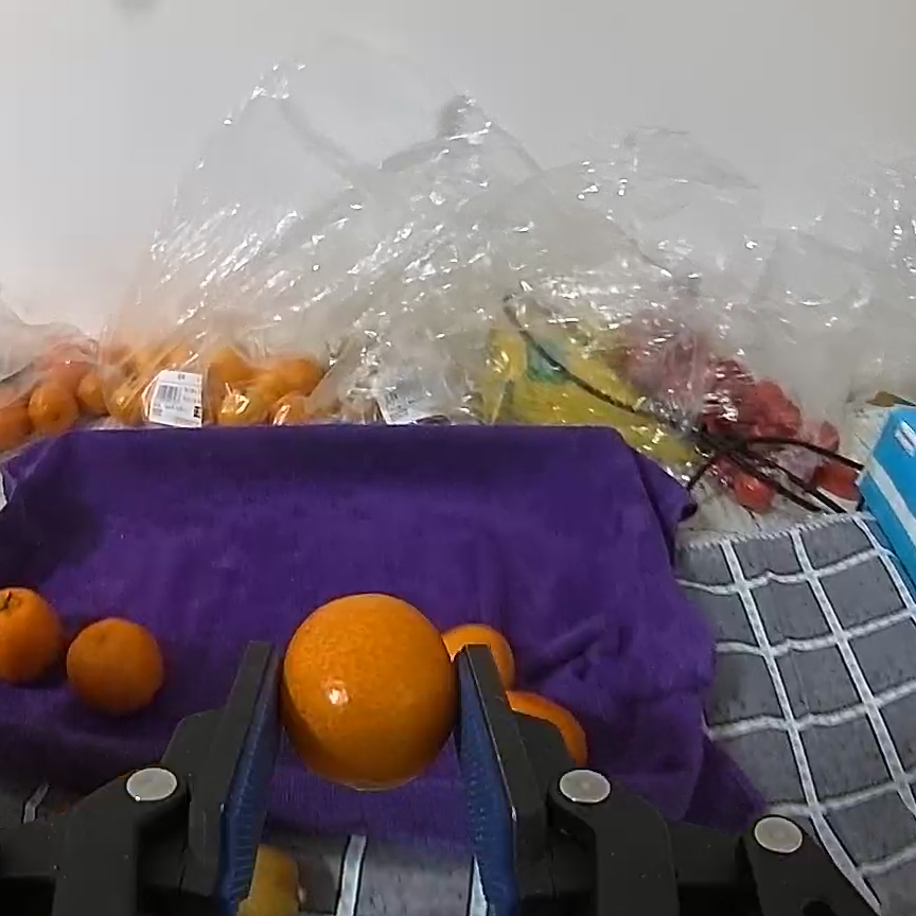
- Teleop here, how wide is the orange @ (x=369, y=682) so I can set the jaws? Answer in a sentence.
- It's about 29 millimetres across.
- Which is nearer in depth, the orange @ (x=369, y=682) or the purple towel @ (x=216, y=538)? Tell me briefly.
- the orange
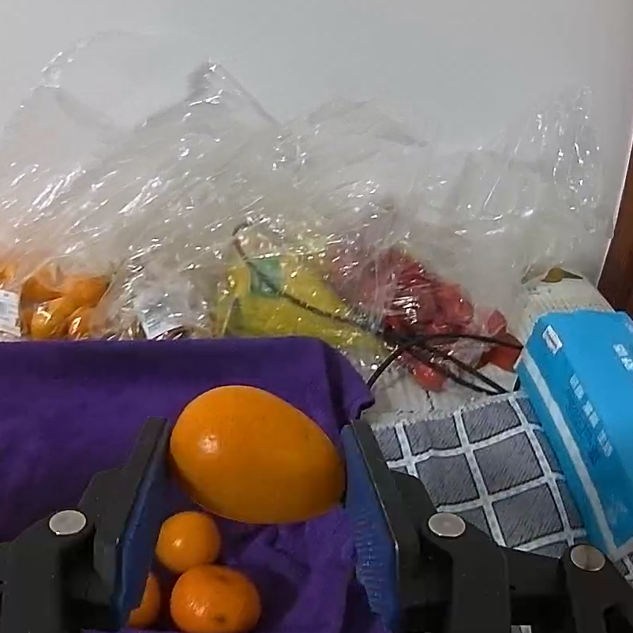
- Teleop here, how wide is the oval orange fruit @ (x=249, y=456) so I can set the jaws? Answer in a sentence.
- It's about 38 millimetres across.
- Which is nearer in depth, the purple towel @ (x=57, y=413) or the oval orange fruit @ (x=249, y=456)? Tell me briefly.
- the oval orange fruit
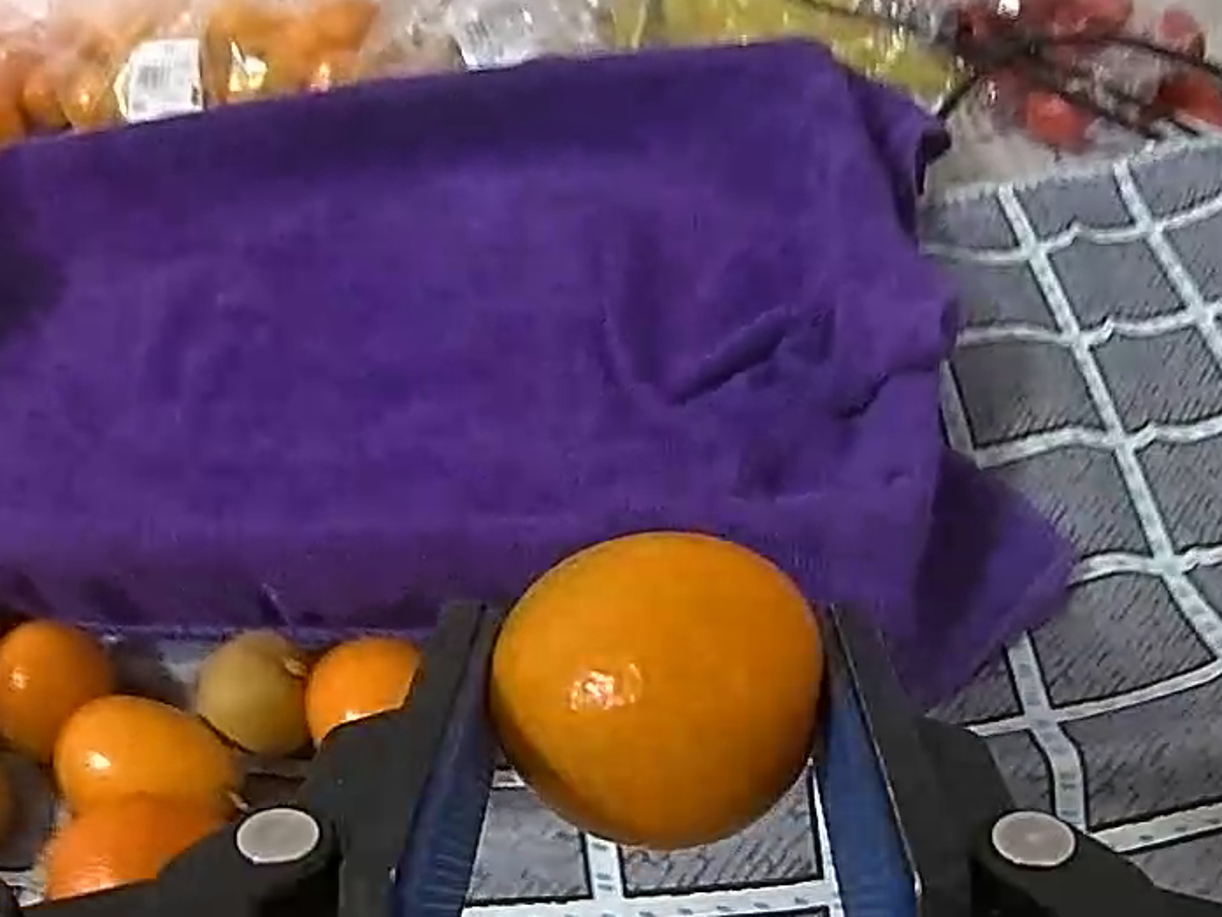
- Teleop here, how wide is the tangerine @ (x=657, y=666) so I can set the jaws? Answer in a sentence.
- It's about 33 millimetres across.
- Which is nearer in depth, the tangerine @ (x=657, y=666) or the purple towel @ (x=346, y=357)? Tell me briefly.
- the tangerine
